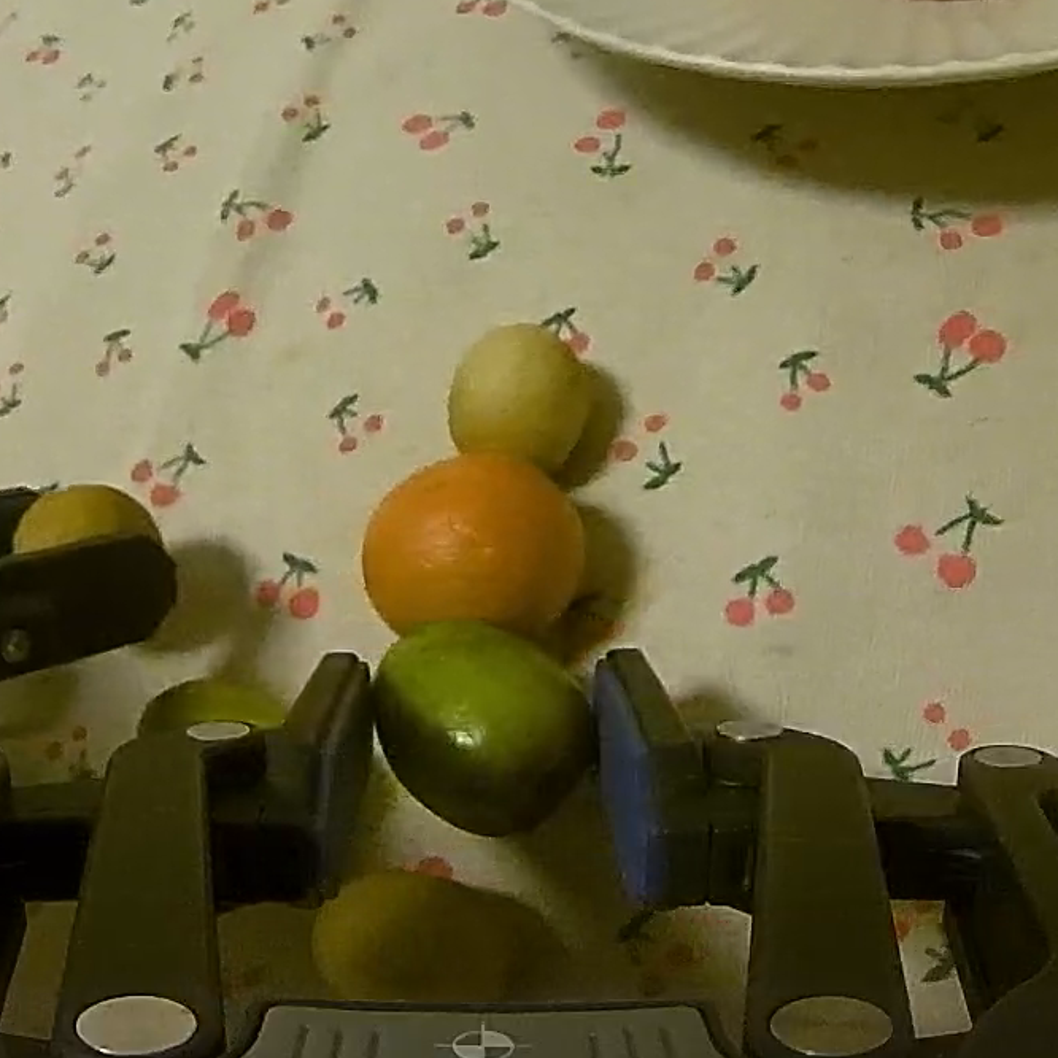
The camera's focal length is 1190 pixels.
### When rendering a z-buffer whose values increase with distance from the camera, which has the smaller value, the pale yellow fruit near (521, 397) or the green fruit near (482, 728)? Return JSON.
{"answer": "the green fruit"}

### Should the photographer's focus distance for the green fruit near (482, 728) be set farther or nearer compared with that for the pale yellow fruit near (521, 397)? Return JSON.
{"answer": "nearer"}

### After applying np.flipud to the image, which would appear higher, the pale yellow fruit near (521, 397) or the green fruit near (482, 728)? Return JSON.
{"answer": "the green fruit"}

